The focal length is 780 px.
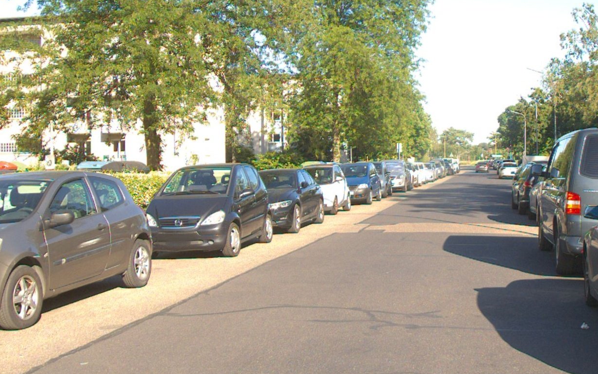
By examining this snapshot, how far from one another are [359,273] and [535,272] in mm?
2432

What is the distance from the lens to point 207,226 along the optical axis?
521 inches

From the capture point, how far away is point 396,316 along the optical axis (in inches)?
308

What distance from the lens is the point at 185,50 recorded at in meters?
27.0

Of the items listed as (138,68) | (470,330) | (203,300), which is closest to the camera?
(470,330)

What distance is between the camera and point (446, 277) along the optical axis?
10.4 meters

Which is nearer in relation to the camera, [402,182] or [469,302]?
[469,302]

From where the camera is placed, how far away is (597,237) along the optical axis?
8.29m

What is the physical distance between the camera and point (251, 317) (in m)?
8.00

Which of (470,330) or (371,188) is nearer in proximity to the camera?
(470,330)

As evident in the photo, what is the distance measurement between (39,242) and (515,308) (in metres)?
4.92

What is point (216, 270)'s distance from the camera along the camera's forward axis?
11.7 metres

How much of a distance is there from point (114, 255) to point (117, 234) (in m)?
0.25

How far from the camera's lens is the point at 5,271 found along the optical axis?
24.8ft

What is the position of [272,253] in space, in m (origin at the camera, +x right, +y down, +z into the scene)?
(-0.46, 1.10, 13.77)

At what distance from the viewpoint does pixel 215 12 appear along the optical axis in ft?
93.6

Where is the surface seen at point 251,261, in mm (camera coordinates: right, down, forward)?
(-756, 1136, 12716)

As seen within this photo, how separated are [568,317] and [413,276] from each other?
10.1ft

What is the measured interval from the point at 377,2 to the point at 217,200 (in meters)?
55.2

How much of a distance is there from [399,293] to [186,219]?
524 cm

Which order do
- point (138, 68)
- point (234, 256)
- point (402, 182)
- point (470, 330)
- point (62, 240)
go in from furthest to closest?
point (402, 182) → point (138, 68) → point (234, 256) → point (62, 240) → point (470, 330)

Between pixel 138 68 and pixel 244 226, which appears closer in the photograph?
pixel 244 226

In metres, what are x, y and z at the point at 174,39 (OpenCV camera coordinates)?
(-4.21, -4.78, 26.70)
